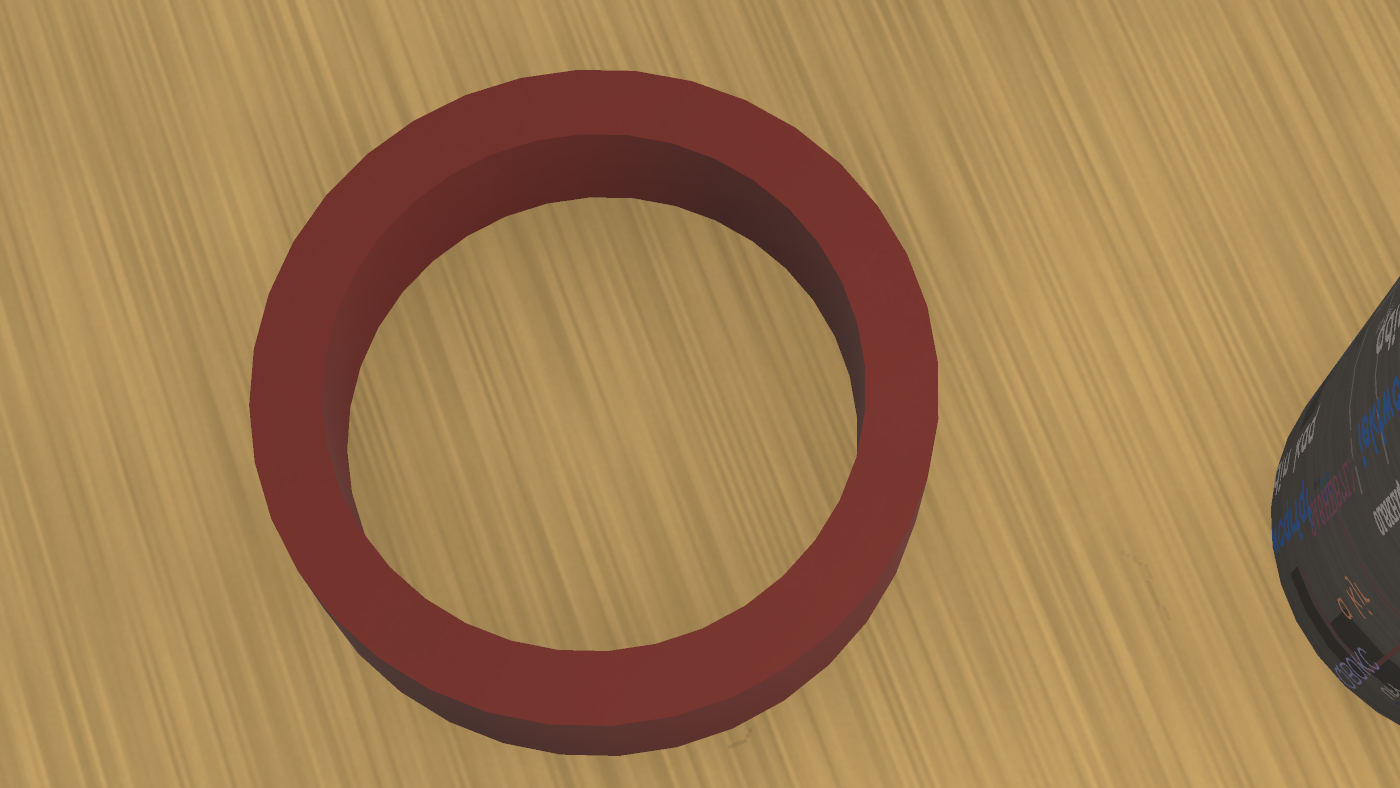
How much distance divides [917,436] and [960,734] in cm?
4.5

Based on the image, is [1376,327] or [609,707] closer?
[1376,327]

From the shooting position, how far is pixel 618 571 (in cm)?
36.6

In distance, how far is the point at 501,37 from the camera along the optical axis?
1.289 ft

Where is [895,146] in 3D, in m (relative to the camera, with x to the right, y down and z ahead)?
(0.030, -0.038, 0.387)

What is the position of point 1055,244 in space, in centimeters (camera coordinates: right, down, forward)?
(5.4, -2.3, 38.1)

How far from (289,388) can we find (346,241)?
23 millimetres

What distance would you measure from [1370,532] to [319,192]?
0.167m

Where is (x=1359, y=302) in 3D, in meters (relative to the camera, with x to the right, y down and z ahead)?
(0.099, -0.014, 0.378)

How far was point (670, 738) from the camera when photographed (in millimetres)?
351

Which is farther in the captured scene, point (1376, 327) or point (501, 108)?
point (501, 108)

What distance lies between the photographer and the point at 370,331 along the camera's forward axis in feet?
1.230

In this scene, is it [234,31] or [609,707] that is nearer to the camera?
[609,707]

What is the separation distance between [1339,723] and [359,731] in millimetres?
140

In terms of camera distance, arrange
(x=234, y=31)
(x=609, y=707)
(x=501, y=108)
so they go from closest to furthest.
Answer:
(x=609, y=707) < (x=501, y=108) < (x=234, y=31)

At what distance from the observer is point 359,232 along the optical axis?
35.7 cm

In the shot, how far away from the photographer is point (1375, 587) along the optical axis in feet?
1.053

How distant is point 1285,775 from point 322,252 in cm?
15.6

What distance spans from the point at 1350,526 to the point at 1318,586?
0.023 meters

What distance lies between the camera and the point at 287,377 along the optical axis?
35.1cm

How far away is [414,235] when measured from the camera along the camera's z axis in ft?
1.207

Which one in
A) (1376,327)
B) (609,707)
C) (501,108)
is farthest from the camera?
(501,108)

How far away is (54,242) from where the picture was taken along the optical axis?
0.383 metres
